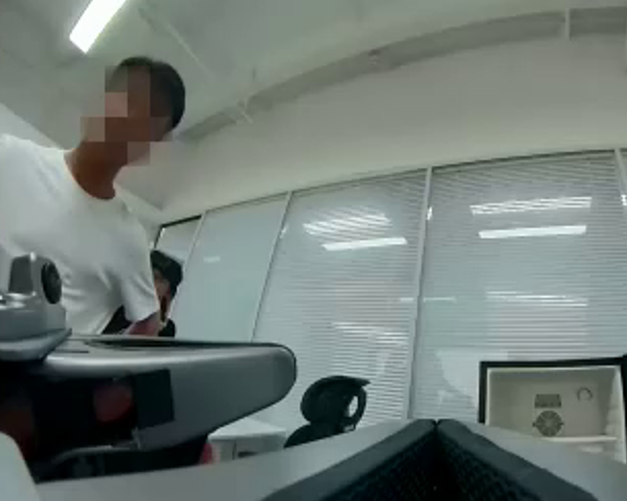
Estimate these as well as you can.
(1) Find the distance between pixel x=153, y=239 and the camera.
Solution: ~3.86 m
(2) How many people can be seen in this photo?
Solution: Two people can be seen, one of them mostly hidden.
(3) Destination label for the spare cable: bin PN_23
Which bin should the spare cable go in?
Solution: The spare cable should go in bin PN_23.
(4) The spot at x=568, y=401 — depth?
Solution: ~0.70 m
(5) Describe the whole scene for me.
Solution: This is an indoor room that looks like an office, with a white ceiling and a wall of glass panels covered by blinds. Someone in a white T-shirt stands on the left behind smooth grey equipment. A dark chair and an open, pale-lined box with a black frame are further right.
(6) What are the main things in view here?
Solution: People, a dark chair, glass panels with blinds, a ceiling light, grey equipment and a black-framed box-like object.
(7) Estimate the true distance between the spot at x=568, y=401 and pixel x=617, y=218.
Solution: ~0.99 m
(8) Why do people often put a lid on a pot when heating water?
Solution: A lid keeps the heat in, so the water boils sooner.
